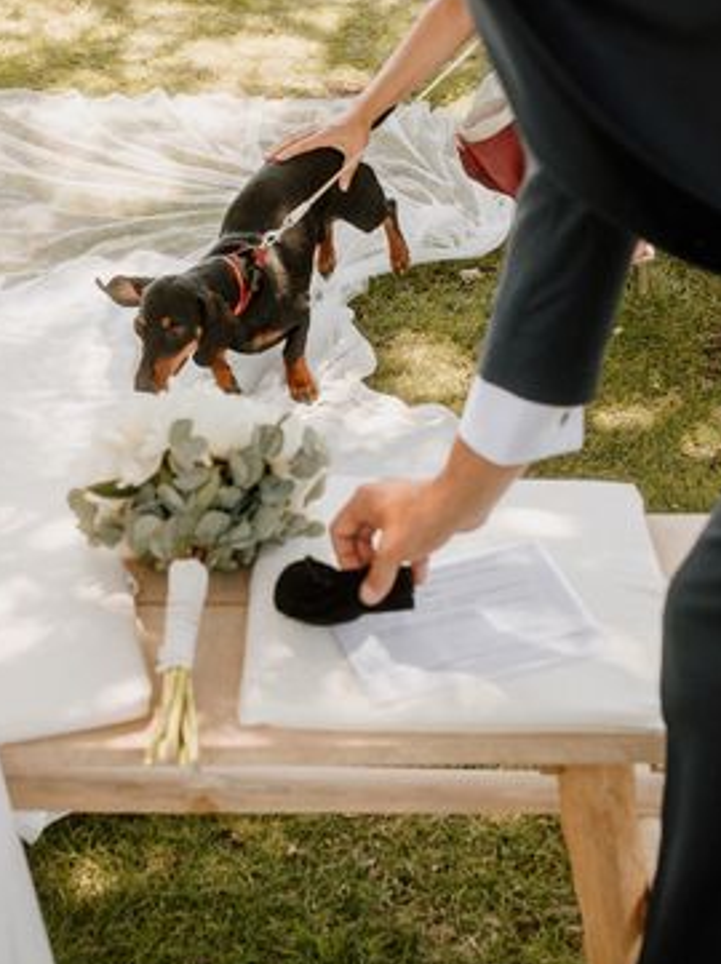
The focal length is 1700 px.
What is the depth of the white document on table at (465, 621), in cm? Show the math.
Edges: (346, 660), (574, 589)
True size: about 33.7 cm
Size in the image = sqrt((574 - 346)^2 + (660 - 589)^2) = 239 px
Depth = focal length * true size / size in the image = 1700 * 33.7 / 239 = 239.7 cm
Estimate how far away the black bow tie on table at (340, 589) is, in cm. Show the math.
Edges: (273, 587), (414, 602)
True size: about 20.2 cm
Size in the image = sqrt((414 - 273)^2 + (602 - 587)^2) = 142 px
Depth = focal length * true size / size in the image = 1700 * 20.2 / 142 = 241.8 cm
